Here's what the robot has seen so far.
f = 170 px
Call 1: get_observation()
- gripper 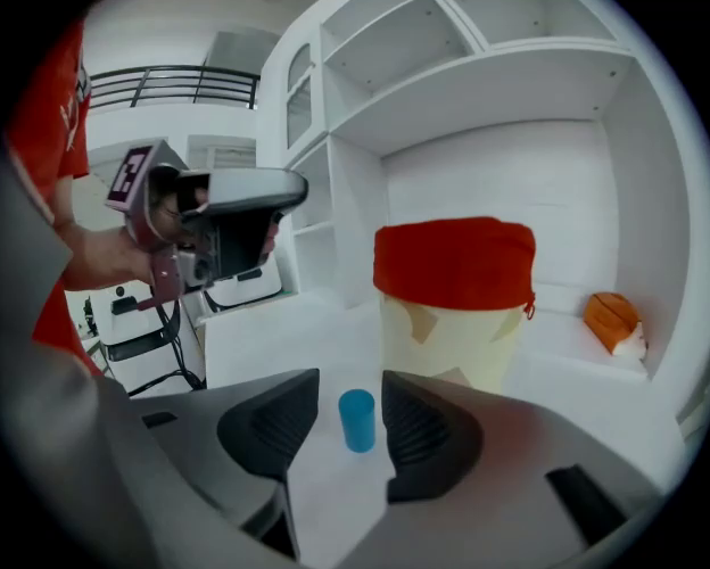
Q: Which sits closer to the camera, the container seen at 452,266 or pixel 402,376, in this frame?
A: pixel 402,376
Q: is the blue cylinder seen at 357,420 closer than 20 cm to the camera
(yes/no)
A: yes
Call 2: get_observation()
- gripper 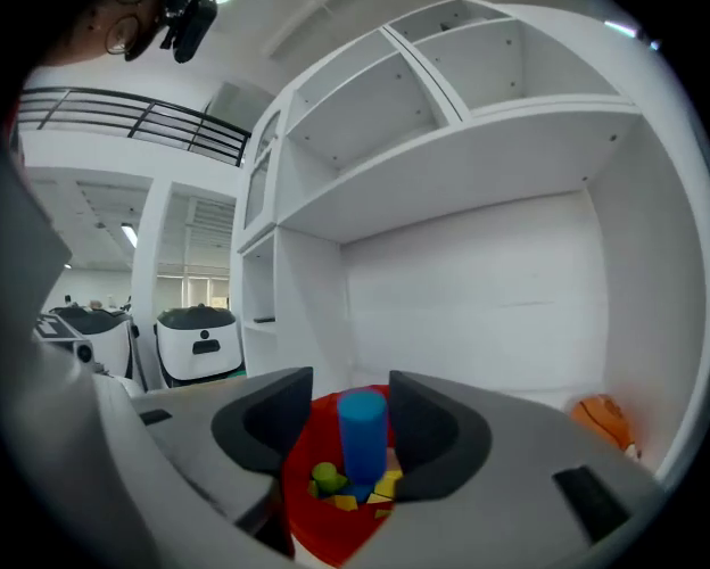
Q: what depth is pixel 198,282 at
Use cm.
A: 399
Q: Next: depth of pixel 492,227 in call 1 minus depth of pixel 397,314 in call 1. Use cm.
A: -6
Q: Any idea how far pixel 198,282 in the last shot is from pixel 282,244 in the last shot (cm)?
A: 568
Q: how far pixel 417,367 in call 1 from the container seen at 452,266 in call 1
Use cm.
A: 10
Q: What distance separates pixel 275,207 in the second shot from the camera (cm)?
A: 37
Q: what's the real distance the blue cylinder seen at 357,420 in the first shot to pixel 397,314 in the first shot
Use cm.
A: 10
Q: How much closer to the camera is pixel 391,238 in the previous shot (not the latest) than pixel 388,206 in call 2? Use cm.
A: 17
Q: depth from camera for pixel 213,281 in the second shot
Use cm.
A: 430
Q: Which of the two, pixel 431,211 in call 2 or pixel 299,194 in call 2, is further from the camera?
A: pixel 299,194 in call 2
